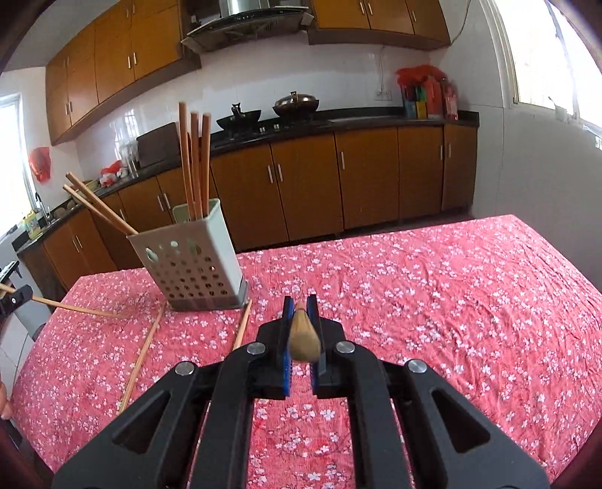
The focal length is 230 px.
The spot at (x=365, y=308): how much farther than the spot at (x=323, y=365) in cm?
21.1
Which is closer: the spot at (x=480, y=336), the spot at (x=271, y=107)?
spot at (x=480, y=336)
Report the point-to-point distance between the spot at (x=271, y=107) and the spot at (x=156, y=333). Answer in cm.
181.4
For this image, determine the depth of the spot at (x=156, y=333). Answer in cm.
28.3
